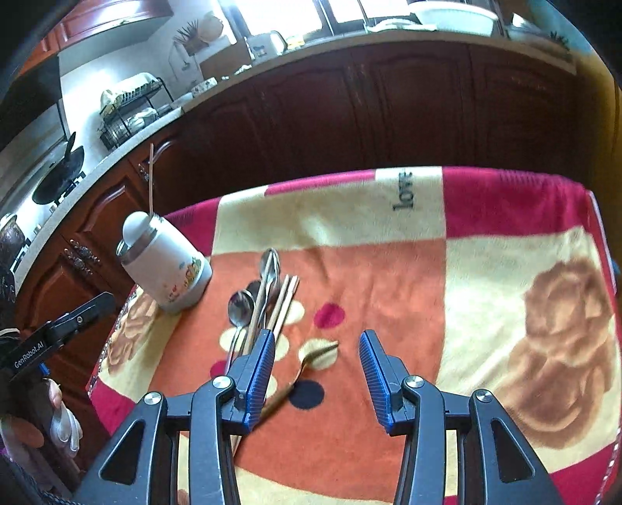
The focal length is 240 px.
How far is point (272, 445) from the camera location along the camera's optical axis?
173mm

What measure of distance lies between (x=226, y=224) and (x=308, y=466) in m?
0.346

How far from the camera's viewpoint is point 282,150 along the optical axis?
0.954m

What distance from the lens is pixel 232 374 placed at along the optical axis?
85 mm

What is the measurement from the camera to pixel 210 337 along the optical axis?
0.892 ft

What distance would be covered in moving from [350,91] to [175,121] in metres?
0.798

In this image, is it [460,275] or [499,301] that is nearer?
[499,301]

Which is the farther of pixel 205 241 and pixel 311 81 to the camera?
pixel 311 81

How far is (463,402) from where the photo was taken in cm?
6.6

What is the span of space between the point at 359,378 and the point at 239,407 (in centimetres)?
14.4

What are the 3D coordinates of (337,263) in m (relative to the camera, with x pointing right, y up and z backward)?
(0.027, 0.014, -0.272)

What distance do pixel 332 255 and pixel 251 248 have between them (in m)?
0.128

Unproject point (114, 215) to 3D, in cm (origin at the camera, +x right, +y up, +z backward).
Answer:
(-73.5, 22.4, -63.9)

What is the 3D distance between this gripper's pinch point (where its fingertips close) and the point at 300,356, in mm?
103

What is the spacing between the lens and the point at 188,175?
0.960 meters

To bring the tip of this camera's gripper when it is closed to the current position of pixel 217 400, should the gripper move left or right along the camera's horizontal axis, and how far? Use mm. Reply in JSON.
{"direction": "left", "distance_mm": 33}

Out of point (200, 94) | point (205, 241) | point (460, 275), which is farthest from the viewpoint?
point (200, 94)

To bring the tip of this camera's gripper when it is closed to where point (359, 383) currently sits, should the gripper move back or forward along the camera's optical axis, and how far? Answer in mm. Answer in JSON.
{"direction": "forward", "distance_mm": 60}

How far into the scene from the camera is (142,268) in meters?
0.250

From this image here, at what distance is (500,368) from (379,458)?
0.413 ft

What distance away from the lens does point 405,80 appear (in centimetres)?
56.8

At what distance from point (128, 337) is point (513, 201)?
618 millimetres

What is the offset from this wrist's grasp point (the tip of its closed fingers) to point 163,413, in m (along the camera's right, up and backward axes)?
(-0.052, -0.010, 0.070)

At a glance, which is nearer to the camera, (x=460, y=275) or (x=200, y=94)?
(x=460, y=275)

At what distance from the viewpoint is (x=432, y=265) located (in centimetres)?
23.2

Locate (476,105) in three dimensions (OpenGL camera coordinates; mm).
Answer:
(575, 598, -531)

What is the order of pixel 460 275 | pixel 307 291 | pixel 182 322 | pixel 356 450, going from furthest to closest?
1. pixel 182 322
2. pixel 307 291
3. pixel 460 275
4. pixel 356 450
